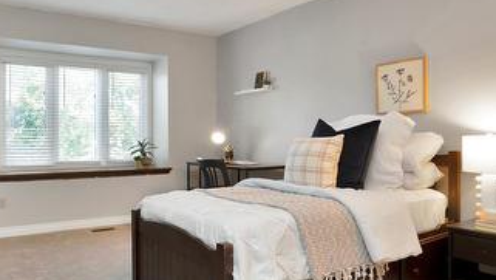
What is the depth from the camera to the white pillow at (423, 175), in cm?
288.7
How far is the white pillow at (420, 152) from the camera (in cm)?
288.5
